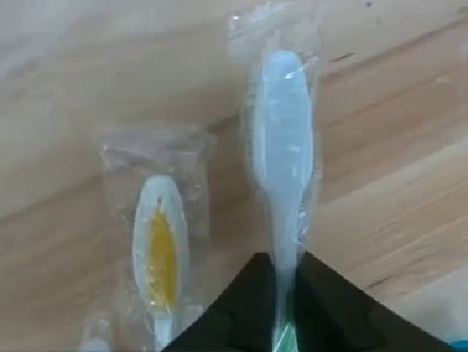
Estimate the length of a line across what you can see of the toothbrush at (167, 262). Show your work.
Real size ≈ 1.5 cm
Edge pixels: (133, 262), (188, 262)
Apparent size = 188 - 133 = 55 px
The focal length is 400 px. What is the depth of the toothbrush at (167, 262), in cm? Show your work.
Depth = focal length × real size / apparent size = 400 × 1.5 / 55 = 10.9 cm
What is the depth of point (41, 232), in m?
0.097
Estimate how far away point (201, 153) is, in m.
0.103
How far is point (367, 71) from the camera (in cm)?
10.9
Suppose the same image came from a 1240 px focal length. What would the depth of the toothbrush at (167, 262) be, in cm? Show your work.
Depth = focal length × real size / apparent size = 1240 × 1.5 / 55 = 33.8 cm
